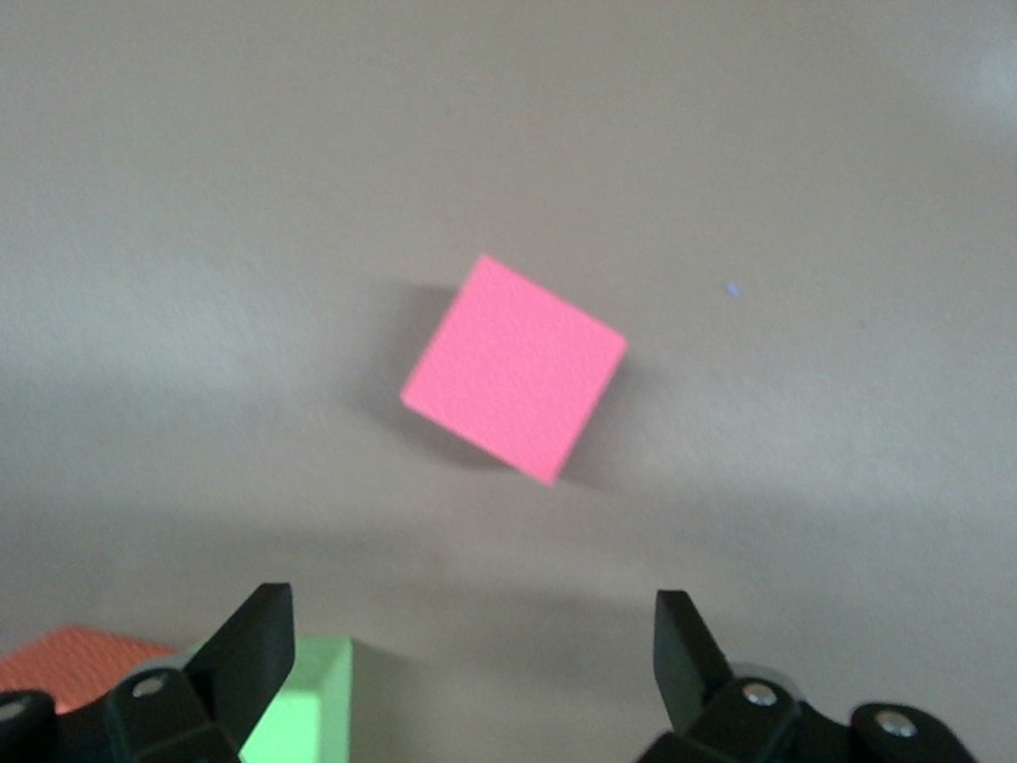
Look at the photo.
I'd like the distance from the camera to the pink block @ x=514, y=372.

Depth: 8.4 in.

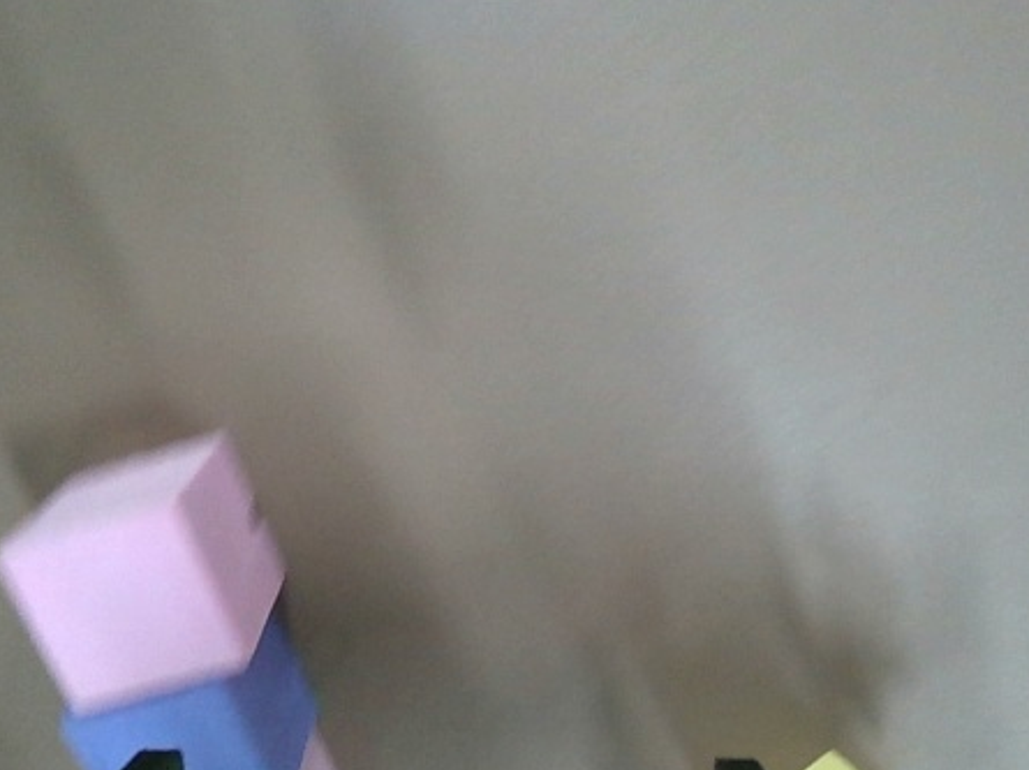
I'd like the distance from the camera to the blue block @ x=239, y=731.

Depth: 11.6 in.

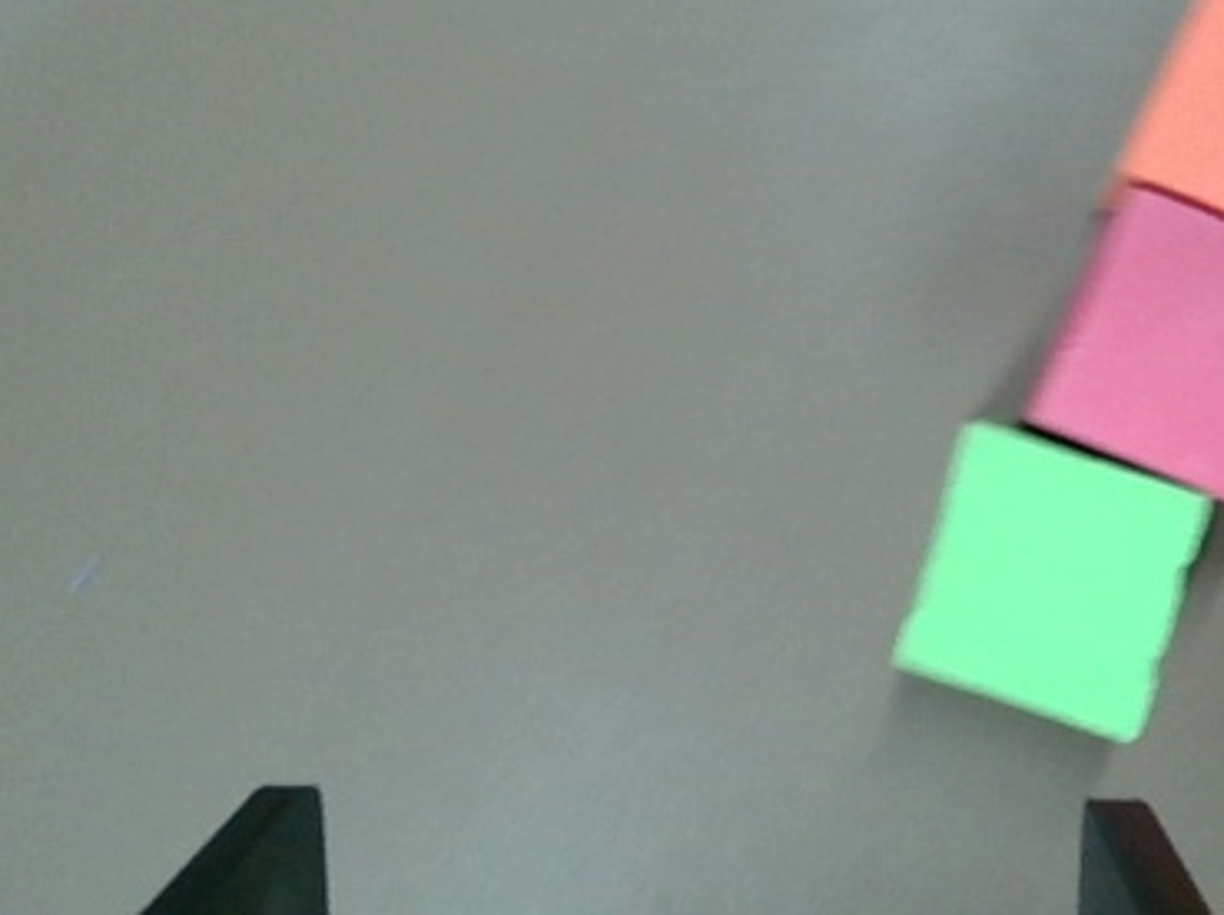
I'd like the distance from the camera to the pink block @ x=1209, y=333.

Depth: 11.8 in.

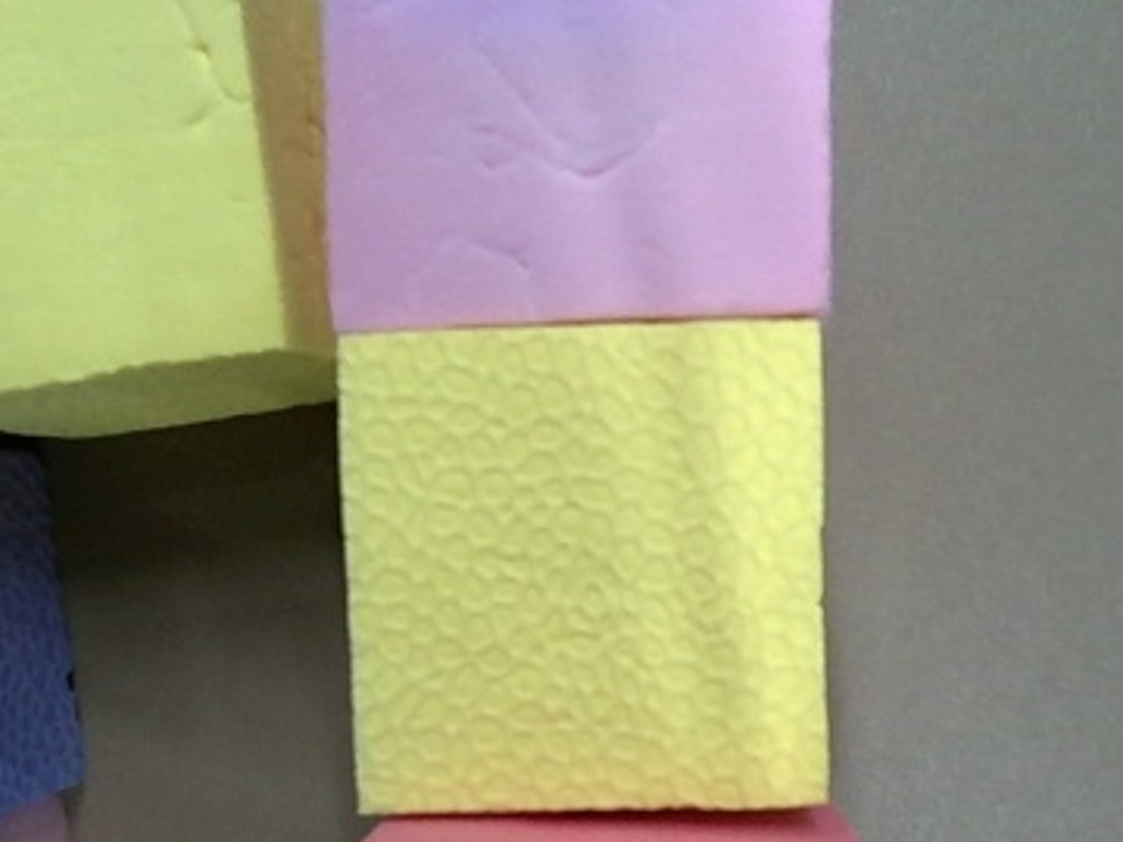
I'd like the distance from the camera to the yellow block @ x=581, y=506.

Depth: 5.8 in.

